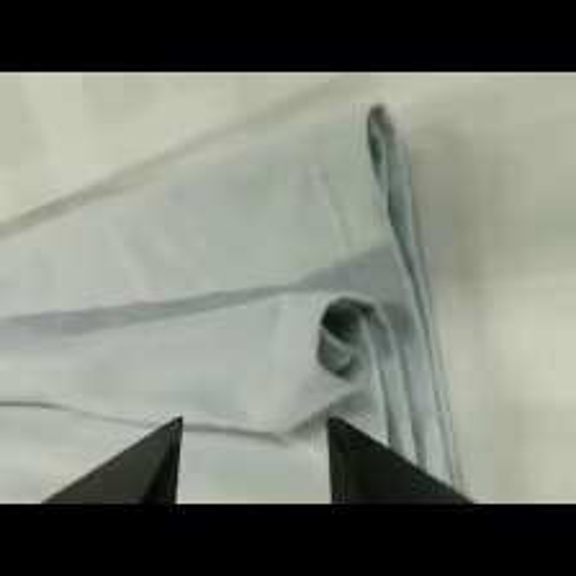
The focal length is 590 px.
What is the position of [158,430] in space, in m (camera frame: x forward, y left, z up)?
(0.180, 0.028, -0.034)

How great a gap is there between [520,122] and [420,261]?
0.051 meters

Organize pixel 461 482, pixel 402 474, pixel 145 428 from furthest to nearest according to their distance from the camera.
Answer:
pixel 145 428 → pixel 461 482 → pixel 402 474

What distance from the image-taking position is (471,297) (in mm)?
188

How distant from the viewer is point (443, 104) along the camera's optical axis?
17.6 centimetres

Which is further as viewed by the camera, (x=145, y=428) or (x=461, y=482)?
(x=145, y=428)

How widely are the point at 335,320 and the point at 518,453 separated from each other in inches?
3.02

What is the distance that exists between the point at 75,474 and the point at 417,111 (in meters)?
0.297

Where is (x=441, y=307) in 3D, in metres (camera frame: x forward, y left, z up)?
(0.196, -0.063, 0.004)

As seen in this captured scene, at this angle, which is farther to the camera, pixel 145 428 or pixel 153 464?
pixel 145 428

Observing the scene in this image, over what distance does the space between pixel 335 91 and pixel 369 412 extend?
0.383ft

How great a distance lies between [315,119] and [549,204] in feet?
0.266

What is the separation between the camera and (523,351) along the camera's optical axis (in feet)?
0.601

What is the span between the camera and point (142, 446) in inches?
6.56

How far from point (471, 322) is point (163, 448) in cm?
10.6

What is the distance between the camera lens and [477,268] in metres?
0.185

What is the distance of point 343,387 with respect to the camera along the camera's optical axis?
0.227m

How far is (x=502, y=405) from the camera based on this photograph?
0.192m

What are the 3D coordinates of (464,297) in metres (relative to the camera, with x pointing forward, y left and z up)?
(0.190, -0.069, 0.007)

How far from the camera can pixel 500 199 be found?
6.86 inches

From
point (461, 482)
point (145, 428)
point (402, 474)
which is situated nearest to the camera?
point (402, 474)

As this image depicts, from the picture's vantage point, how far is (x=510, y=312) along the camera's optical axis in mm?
182

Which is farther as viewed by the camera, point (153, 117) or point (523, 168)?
point (153, 117)
